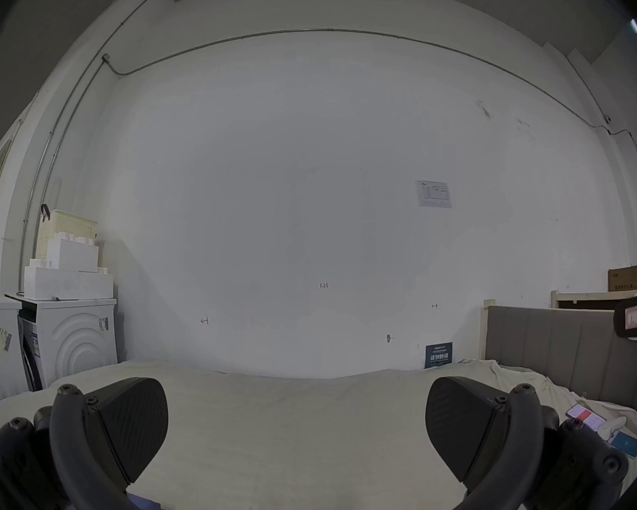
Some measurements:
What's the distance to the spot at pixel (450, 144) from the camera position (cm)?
Roughly 132.0 centimetres
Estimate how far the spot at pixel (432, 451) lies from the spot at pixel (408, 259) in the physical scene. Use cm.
Roughly 93.7 centimetres
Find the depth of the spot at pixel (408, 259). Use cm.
Roughly 120.8 centimetres
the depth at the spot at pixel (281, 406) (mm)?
Roughly 724 millimetres
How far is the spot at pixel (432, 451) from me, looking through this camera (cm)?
Roughly 42.0 centimetres
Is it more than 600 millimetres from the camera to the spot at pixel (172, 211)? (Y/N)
Y
